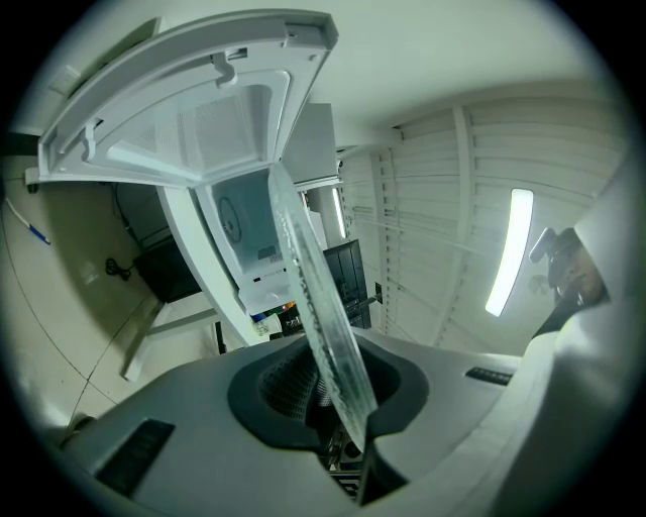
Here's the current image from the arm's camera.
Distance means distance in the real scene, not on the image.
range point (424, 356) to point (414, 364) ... 0.8 centimetres.
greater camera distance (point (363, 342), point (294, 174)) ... Point (294, 174).
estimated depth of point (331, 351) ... 6.6 centimetres.
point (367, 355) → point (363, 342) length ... 0.8 centimetres.
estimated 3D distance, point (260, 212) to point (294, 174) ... 39.2 centimetres.
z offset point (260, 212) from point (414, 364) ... 55.2 centimetres.
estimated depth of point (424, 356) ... 5.8 centimetres.
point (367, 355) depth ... 6.9 centimetres.
